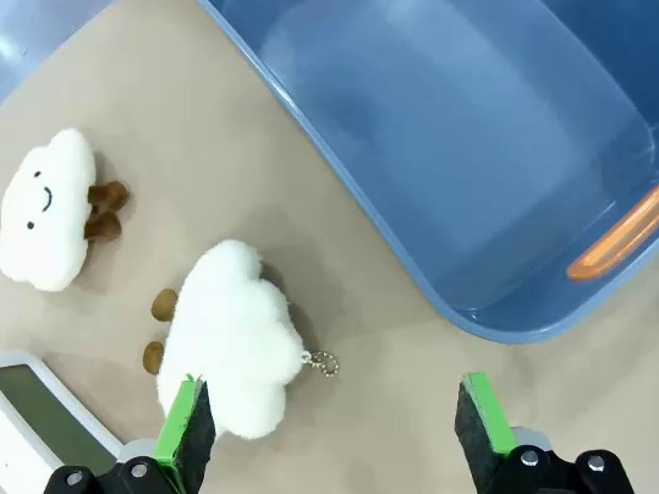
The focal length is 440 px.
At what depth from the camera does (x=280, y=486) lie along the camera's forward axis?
227mm

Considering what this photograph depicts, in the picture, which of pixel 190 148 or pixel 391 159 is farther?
pixel 190 148

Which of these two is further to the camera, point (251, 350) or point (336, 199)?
point (336, 199)

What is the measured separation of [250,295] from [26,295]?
18.7cm

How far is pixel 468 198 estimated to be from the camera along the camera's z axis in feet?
0.761

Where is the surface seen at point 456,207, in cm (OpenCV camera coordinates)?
(6.8, -2.2, 23.2)

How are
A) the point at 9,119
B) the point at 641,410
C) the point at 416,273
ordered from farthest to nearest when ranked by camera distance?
the point at 9,119 → the point at 641,410 → the point at 416,273

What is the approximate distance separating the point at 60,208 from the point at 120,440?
0.490 ft

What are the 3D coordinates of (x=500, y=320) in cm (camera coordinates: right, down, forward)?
(6.8, 2.9, 16.5)

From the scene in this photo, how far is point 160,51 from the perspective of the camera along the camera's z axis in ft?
0.916

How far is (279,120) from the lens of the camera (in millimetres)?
259

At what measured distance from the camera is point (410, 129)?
24.2 centimetres

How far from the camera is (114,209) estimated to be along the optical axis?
10.13 inches

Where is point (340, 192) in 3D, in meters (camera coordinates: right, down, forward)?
(0.006, -0.031, 0.248)

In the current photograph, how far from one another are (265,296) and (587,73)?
23.6 cm

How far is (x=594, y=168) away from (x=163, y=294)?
0.261 metres

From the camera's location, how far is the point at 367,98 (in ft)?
0.811

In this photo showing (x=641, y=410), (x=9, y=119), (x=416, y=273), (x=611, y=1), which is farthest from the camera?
(x=9, y=119)

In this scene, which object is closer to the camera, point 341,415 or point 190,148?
point 341,415

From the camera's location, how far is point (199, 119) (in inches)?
10.48

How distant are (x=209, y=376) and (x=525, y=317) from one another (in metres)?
0.146

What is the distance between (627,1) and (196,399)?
273mm

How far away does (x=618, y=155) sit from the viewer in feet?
0.737
